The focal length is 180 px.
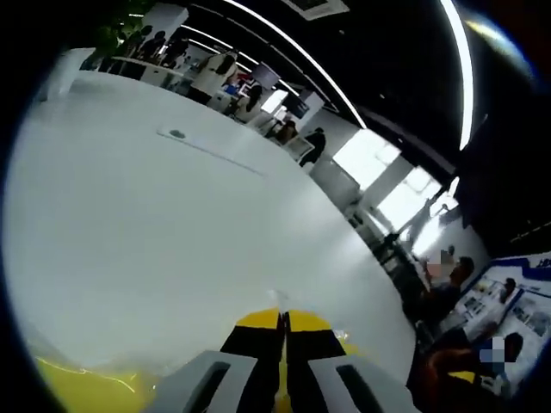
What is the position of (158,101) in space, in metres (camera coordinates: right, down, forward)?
(-0.386, -0.379, 0.359)

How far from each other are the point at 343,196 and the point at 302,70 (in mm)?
4790

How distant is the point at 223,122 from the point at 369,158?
484.9 centimetres

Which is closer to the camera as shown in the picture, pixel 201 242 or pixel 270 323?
pixel 270 323

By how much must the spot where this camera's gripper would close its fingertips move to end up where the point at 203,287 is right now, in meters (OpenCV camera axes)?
(-0.067, 0.003, 0.014)

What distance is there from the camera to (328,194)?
54.28 inches

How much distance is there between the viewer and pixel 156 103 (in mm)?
339

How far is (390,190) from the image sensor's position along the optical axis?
4.051m

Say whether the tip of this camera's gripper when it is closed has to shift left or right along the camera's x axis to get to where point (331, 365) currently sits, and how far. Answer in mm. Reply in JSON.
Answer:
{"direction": "right", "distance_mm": 20}

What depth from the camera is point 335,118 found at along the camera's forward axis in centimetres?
516.2

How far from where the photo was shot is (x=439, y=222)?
1.202 meters

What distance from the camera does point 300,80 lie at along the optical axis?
4.693 metres

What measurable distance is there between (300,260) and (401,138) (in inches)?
180.74

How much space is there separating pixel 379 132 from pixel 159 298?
227.73 inches

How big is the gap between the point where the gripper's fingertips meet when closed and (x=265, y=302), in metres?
0.058

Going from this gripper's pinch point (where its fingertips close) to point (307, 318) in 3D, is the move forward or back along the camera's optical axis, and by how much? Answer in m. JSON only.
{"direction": "back", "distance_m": 0.033}

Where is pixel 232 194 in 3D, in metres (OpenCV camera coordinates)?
(-0.085, -0.051, 0.282)

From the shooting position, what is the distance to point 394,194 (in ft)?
13.038

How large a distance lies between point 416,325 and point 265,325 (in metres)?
0.649

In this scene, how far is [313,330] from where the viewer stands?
0.260ft

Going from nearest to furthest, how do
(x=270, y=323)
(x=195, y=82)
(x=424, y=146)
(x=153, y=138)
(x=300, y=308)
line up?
(x=270, y=323) → (x=300, y=308) → (x=153, y=138) → (x=195, y=82) → (x=424, y=146)

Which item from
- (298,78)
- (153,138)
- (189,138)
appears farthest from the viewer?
(298,78)

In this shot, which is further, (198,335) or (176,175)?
(176,175)

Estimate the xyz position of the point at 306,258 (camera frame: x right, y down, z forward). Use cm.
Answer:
(3.6, 5.3, 29.2)

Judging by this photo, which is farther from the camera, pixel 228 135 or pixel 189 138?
pixel 228 135

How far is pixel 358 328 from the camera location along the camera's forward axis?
0.778 feet

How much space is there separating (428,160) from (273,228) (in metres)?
4.631
